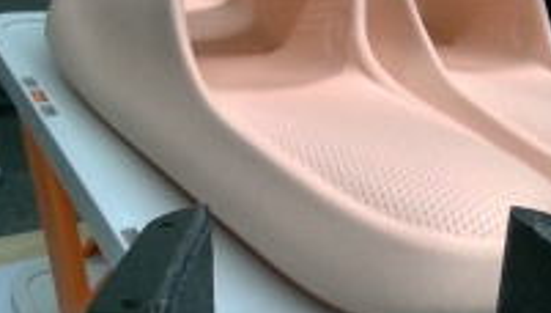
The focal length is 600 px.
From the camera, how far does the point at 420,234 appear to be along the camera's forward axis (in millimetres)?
132

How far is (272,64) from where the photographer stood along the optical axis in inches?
9.84

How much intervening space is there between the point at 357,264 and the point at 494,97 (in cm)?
11.7

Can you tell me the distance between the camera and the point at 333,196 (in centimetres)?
14.2

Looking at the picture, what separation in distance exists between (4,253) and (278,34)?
0.28 meters

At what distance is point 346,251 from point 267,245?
25 millimetres

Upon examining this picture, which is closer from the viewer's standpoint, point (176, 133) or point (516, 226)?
point (516, 226)

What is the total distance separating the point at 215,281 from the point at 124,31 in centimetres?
9.4

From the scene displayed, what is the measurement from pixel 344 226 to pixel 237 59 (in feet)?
0.45

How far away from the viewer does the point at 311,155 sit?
15.4 centimetres

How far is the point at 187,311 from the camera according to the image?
0.08 metres

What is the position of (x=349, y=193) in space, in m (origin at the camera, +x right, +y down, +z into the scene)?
(0.018, 0.009, 0.142)

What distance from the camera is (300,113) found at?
0.18 meters

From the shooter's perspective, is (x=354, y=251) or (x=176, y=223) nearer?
(x=176, y=223)

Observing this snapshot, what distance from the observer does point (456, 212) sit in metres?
0.14

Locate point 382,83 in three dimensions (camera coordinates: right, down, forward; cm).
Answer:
(3.9, -2.6, 21.6)

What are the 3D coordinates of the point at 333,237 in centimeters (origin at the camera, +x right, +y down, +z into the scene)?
(1.4, 1.9, 13.9)

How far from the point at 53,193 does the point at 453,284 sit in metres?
0.15

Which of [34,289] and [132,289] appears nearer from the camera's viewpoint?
[132,289]

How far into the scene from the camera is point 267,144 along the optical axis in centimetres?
15.7

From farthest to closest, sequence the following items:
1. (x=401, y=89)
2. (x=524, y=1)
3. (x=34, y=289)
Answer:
1. (x=34, y=289)
2. (x=524, y=1)
3. (x=401, y=89)

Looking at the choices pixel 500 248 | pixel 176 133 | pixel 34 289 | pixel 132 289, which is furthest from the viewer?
pixel 34 289

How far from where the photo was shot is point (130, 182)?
0.619 ft
